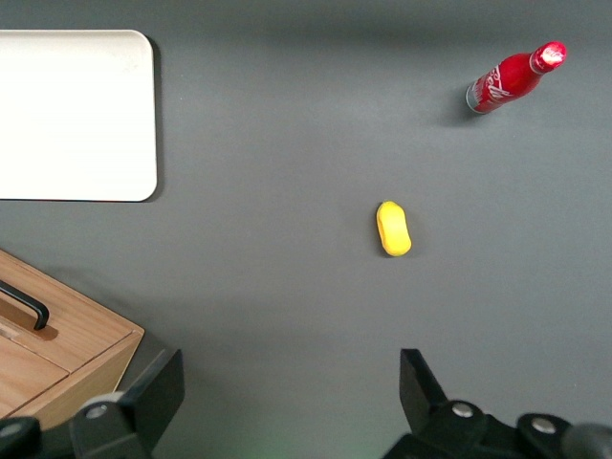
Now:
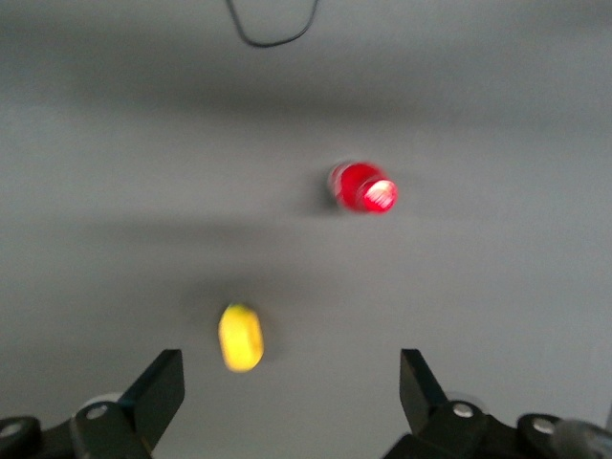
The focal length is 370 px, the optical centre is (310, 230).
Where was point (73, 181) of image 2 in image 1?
[262, 100]
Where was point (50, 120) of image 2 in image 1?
[249, 53]
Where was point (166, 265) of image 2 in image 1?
[330, 169]
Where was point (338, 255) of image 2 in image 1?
[474, 160]
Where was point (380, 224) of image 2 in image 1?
[509, 132]
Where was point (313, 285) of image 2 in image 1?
[451, 187]
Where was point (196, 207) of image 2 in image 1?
[357, 120]
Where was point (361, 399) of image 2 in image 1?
[492, 295]
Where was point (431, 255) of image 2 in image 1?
[555, 160]
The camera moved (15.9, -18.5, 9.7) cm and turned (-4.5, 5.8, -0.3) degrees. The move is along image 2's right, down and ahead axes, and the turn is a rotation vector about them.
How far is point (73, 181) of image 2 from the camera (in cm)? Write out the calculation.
Same point in image 1: (262, 100)
Lens distortion: small
With the camera's turn undone = (262, 100) rotated by (4.5, -5.8, 0.3) degrees = (222, 63)
Disparity in x = 222 - 73 = 149 px
Pixels from centre = 222 - 310 = -88 px
Depth = (focal length * move right - pixels from centre * move ahead) / disparity = (370 * 15.9 - (-88) * 9.7) / 149 = (5883 - (-853.6)) / 149 = 6736.6 / 149 = 45.2 cm
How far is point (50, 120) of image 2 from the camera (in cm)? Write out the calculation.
Same point in image 1: (249, 53)
Lens distortion: small
With the camera's turn undone = (249, 53) rotated by (4.5, -5.8, 0.3) degrees = (207, 11)
Disparity in x = 207 - 50 = 157 px
Pixels from centre = 207 - 310 = -103 px
Depth = (focal length * move right - pixels from centre * move ahead) / disparity = (370 * 15.9 - (-103) * 9.7) / 157 = (5883 - (-999.1)) / 157 = 6882.1 / 157 = 43.8 cm
